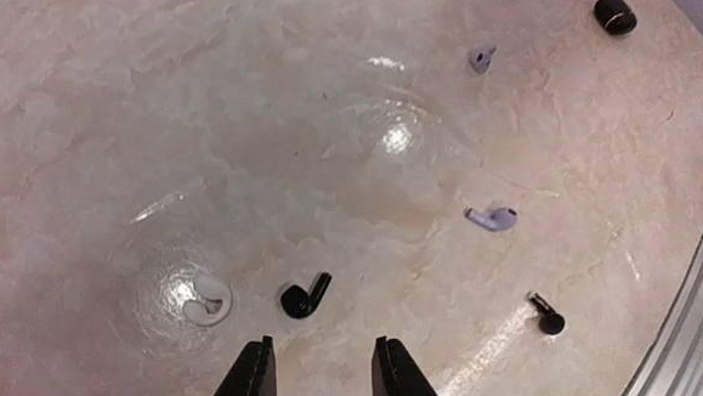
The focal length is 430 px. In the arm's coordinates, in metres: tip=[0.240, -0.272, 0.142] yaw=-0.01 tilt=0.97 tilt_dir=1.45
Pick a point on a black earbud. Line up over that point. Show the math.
Black earbud: at (299, 303)
Where the gripper would land: (284, 359)
Offset right in the image ≈ 0.008 m
Offset up in the image ≈ 0.029 m
Image right, in the arm's axes = (cos(yaw), sin(yaw)) = (cos(-0.01), sin(-0.01)) = (1.000, -0.010)
Image up, in the arm's axes = (-sin(yaw), cos(yaw)) = (0.010, 1.000)
Move = offset right * image right + offset up * image up = 0.008 * (1.000, -0.010) + 0.029 * (0.010, 1.000) = (0.008, 0.029) m
New position = tip + move = (0.240, -0.272) + (0.008, 0.029) = (0.248, -0.243) m
Distance to move = sqrt(0.008^2 + 0.029^2) = 0.030 m
Lined up before the move (within 0.02 m)? 0.030 >= 0.02, so no
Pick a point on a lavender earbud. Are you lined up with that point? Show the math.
Lavender earbud: at (502, 220)
Where the gripper would land: (284, 359)
Offset right in the image ≈ 0.135 m
Offset up in the image ≈ 0.076 m
Image right, in the arm's axes = (cos(yaw), sin(yaw)) = (cos(-0.01), sin(-0.01)) = (1.000, -0.010)
Image up, in the arm's axes = (-sin(yaw), cos(yaw)) = (0.010, 1.000)
Move = offset right * image right + offset up * image up = 0.135 * (1.000, -0.010) + 0.076 * (0.010, 1.000) = (0.136, 0.075) m
New position = tip + move = (0.240, -0.272) + (0.136, 0.075) = (0.376, -0.197) m
Distance to move = sqrt(0.136^2 + 0.075^2) = 0.155 m
Lined up (within 0.02 m)? 0.155 >= 0.02, so no
